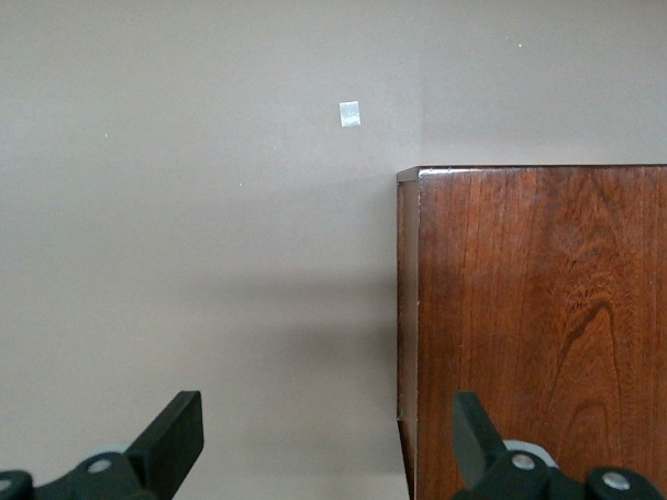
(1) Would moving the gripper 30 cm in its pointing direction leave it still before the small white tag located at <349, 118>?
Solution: yes
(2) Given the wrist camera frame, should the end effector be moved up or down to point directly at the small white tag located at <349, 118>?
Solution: up
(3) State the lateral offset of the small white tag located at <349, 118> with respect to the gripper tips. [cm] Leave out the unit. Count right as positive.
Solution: 0.3
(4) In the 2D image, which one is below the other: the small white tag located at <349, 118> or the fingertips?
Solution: the fingertips
